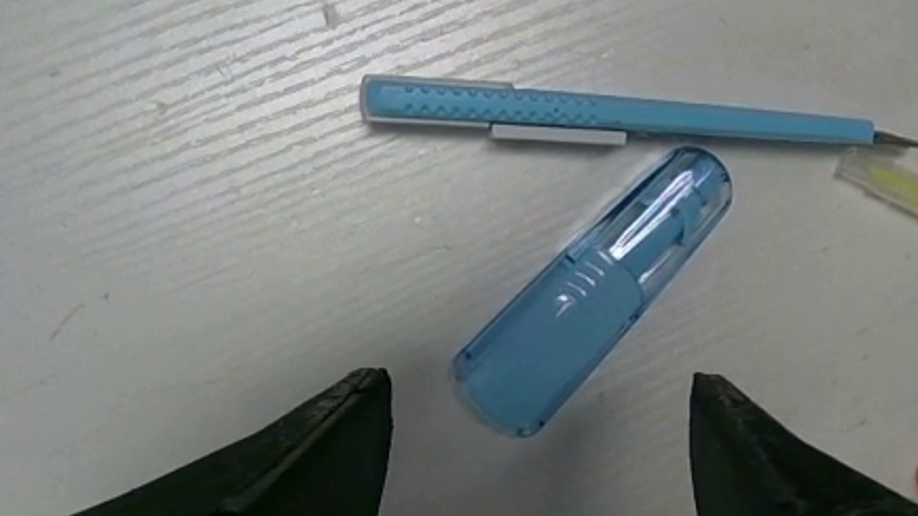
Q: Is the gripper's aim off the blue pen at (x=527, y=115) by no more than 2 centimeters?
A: yes
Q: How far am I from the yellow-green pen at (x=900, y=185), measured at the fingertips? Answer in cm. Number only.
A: 13.3
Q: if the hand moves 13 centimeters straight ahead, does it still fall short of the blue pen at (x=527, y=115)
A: no
